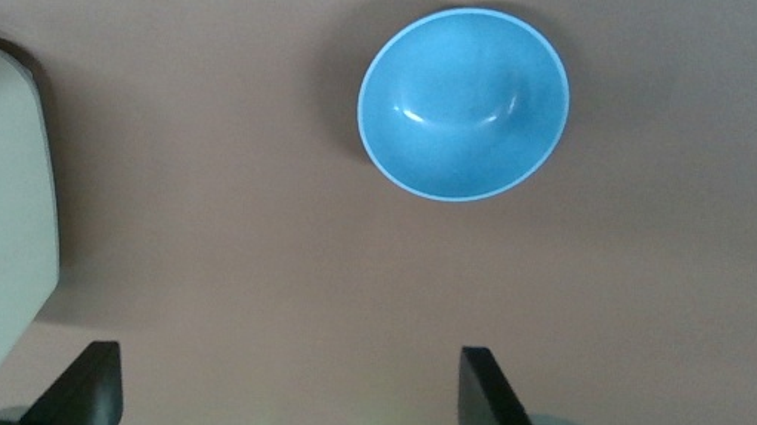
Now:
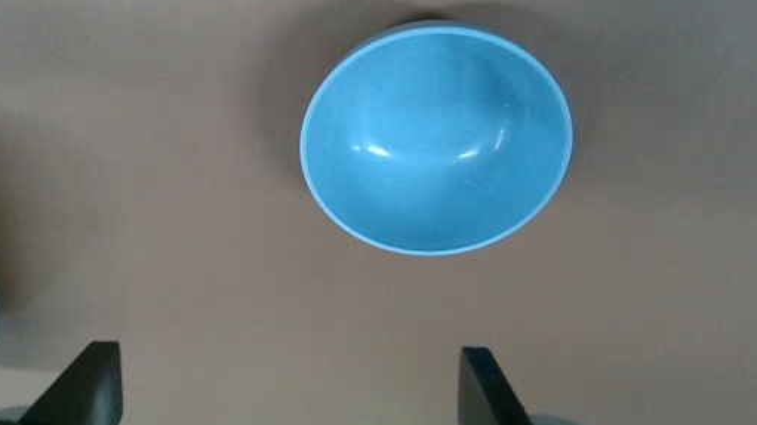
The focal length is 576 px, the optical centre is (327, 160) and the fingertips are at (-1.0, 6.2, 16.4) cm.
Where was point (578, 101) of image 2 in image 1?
[572, 81]
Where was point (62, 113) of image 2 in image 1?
[152, 80]
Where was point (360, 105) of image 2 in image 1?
[404, 75]
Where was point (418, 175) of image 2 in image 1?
[444, 137]
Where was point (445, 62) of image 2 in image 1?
[474, 42]
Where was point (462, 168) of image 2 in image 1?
[479, 132]
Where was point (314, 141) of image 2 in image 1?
[370, 98]
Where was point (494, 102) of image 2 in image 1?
[507, 78]
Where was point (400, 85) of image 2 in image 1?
[437, 59]
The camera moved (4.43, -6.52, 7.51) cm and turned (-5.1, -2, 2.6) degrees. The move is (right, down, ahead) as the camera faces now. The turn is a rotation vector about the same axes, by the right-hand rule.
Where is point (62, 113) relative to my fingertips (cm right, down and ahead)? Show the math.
In image 1: (152, 80)
Lens distortion: small
Corrected for the turn = (152, 80) rotated by (5.1, 2, -2.6) degrees = (167, 36)
Disparity in x = 167 - 62 = 105 px
Pixels from centre = 167 - 327 = -160 px
Depth = (focal length · move right - pixels from centre · move ahead) / disparity = (576 · 4.43 - (-160) · 7.51) / 105 = (2551.68 - (-1201.6)) / 105 = 3753.28 / 105 = 35.7 cm
Right of the camera = (x - centre x) · depth / focal length = (62 - 327) · 35.7 / 576 = -16.4 cm
Down from the camera = (y - centre y) · depth / focal length = (113 - 160) · 35.7 / 576 = -2.9 cm
From the fingertips = (right, down, depth) - fingertips = (-16.4, -2.9, 35.7) - (-1.0, 6.2, 16.4) = (-15.4, -9.1, 19.3) cm
Between the fingers? no
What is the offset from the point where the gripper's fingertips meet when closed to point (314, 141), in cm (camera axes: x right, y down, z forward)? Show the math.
In image 1: (370, 98)
Lens distortion: small
Corrected for the turn = (370, 98) rotated by (5.1, 2, -2.6) degrees = (387, 43)
Disparity in y = 43 - 141 = -98 px
Pixels from centre = 43 - 160 = -117 px
Depth = (focal length · move down - pixels from centre · move ahead) / disparity = (576 · (-6.52) - (-117) · 7.51) / (-98) = (-3755.52 - (-878.67)) / (-98) = -2876.85 / (-98) = 29.4 cm
Right of the camera = (x - centre x) · depth / focal length = (314 - 327) · 29.4 / 576 = -0.7 cm
Down from the camera = (y - centre y) · depth / focal length = (141 - 160) · 29.4 / 576 = -1.0 cm
From the fingertips = (right, down, depth) - fingertips = (-0.7, -1.0, 29.4) - (-1.0, 6.2, 16.4) = (0.3, -7.2, 13.0) cm
Between the fingers? no
